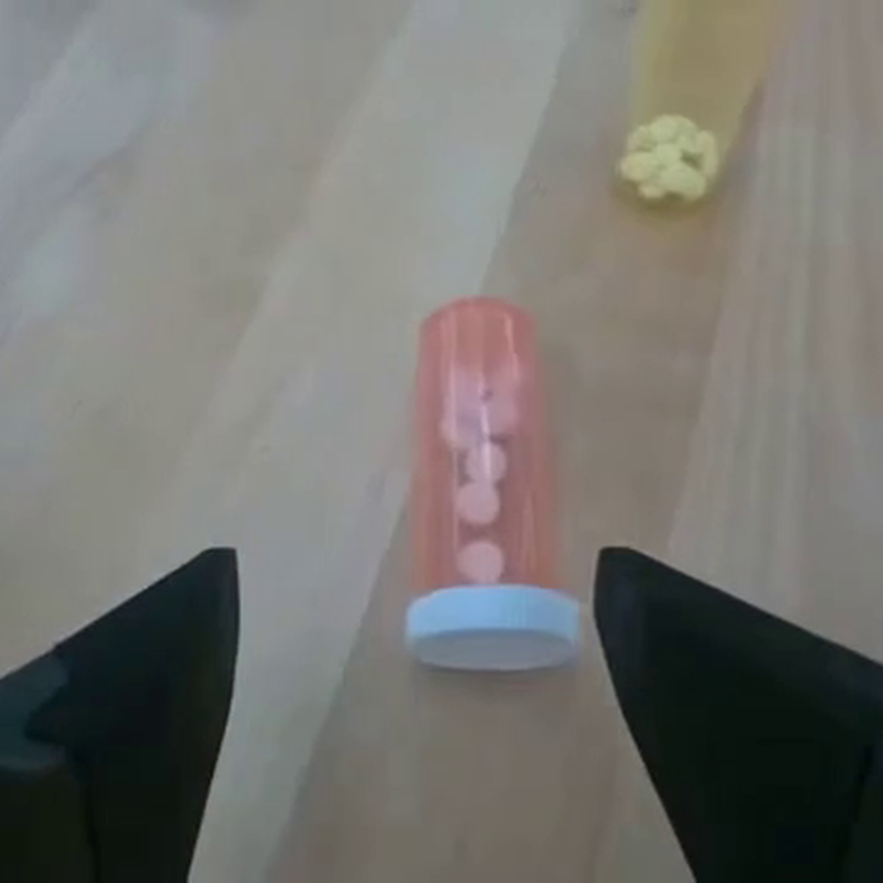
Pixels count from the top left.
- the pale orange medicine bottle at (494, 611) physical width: 2.6 centimeters
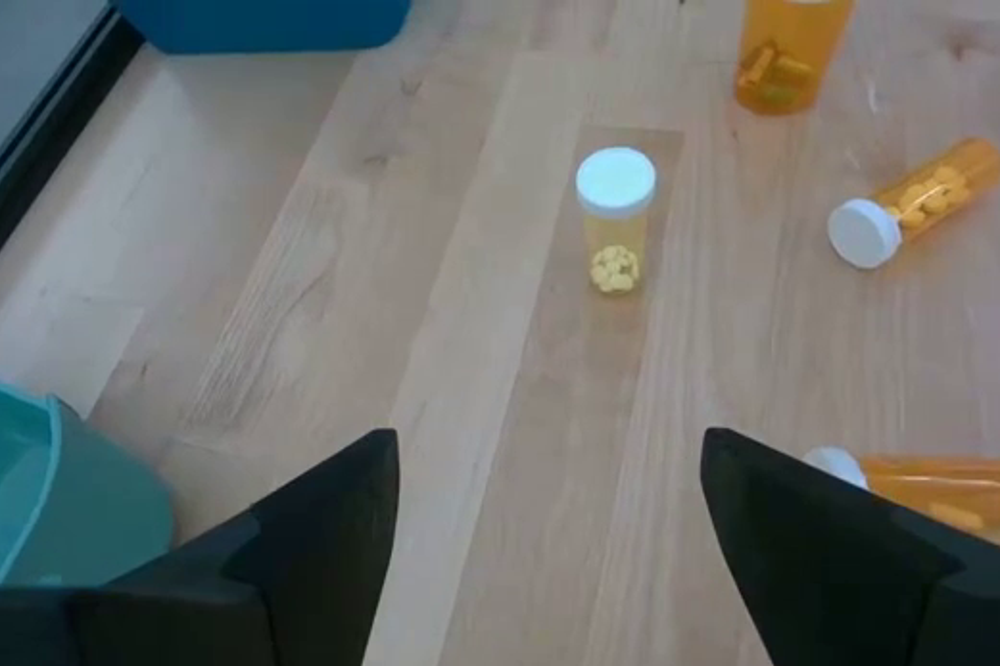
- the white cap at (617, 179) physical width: 2.6 centimeters
